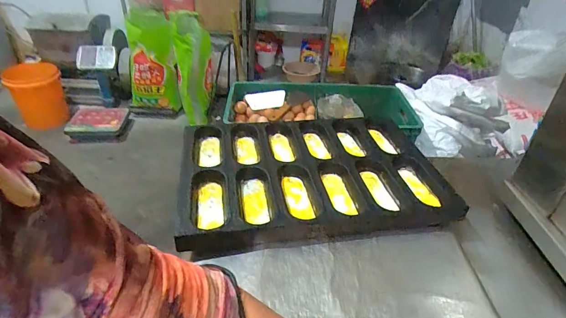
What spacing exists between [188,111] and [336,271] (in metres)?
1.937

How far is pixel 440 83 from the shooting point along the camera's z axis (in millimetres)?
1383

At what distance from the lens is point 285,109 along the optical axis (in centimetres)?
131.0

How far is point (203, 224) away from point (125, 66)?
1.901 meters

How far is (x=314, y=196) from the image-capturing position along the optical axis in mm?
795

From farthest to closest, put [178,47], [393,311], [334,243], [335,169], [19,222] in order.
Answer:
1. [178,47]
2. [335,169]
3. [334,243]
4. [393,311]
5. [19,222]

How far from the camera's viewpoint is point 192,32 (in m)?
2.042

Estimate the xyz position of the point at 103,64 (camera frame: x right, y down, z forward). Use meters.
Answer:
(-1.113, -0.585, 2.150)

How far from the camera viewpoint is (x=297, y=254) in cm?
66.7

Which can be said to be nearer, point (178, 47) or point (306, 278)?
point (306, 278)

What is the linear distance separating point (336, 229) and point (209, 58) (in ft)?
6.171

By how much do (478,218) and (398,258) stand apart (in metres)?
0.205

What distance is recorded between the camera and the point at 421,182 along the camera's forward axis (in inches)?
33.12

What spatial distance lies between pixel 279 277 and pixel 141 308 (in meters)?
0.411

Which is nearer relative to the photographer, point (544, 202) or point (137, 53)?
point (544, 202)

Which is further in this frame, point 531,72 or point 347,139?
point 531,72

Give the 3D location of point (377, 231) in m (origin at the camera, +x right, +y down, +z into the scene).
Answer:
(0.196, 0.150, 0.720)

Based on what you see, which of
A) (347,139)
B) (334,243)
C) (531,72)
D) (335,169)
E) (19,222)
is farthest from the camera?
(531,72)

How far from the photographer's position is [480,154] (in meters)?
1.253

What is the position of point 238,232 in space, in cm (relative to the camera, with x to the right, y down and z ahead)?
(-8.5, 13.9, 65.8)

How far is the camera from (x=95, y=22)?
2201 millimetres

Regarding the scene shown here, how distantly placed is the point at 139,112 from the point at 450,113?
201.2cm

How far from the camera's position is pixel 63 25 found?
224.1 centimetres
